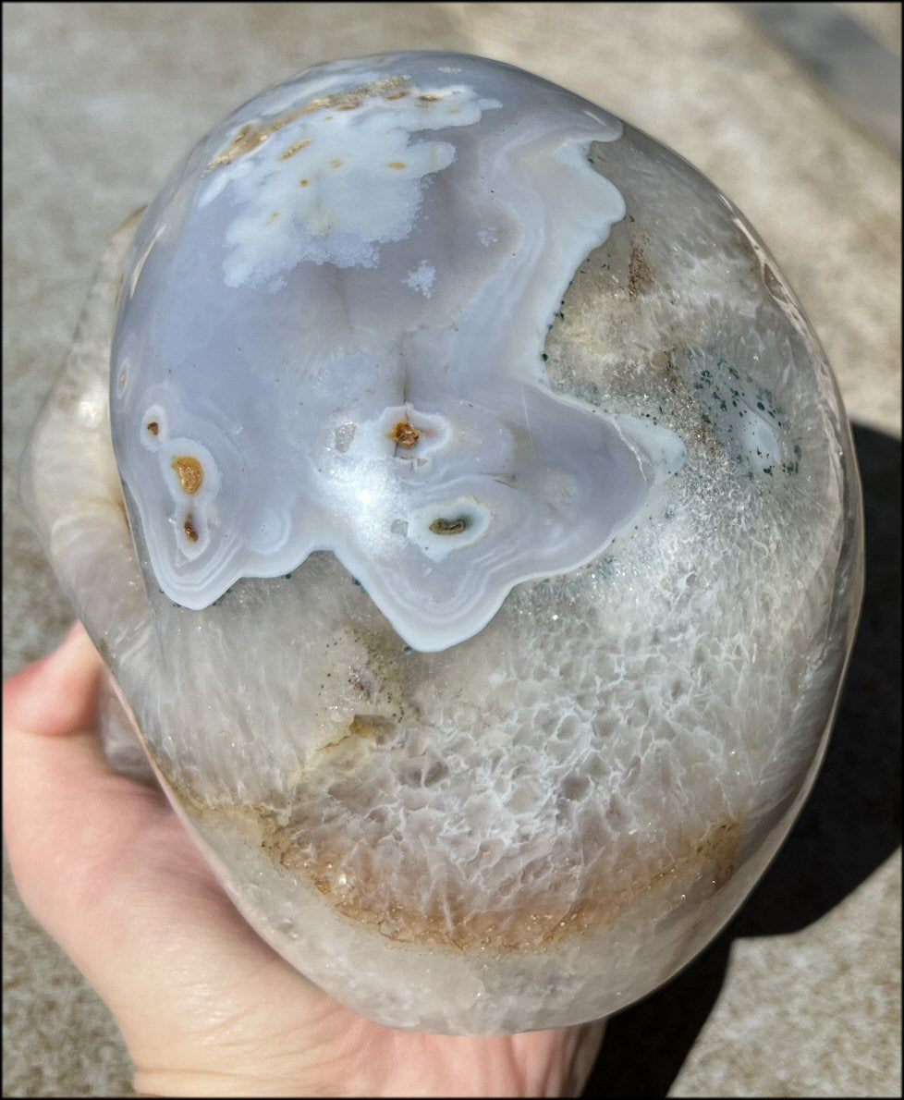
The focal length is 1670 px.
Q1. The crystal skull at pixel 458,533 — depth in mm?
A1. ~260 millimeters

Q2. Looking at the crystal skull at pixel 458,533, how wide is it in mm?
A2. ~127 millimeters

